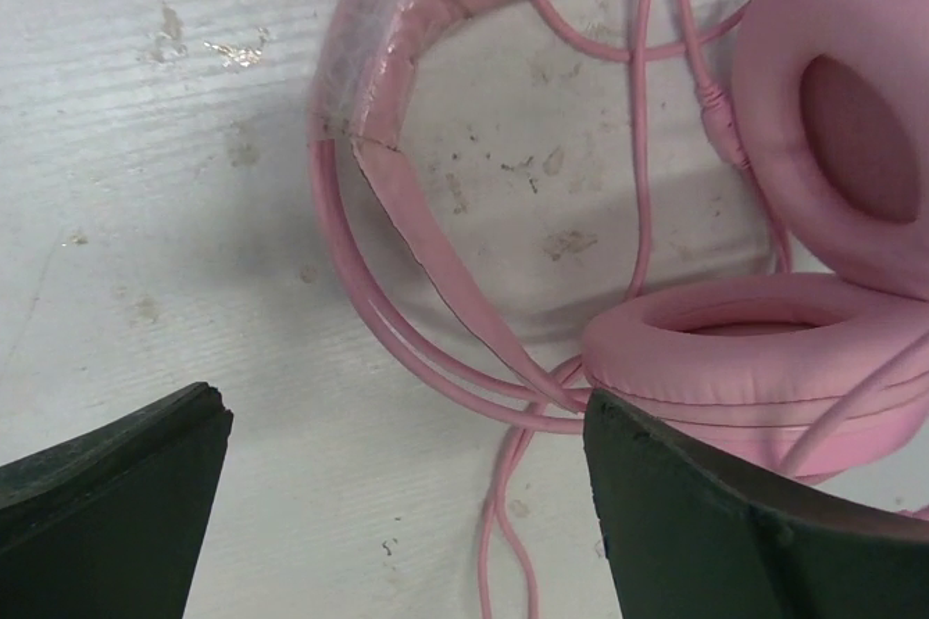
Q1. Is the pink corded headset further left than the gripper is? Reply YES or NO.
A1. NO

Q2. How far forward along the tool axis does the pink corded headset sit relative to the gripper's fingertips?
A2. approximately 14 millimeters

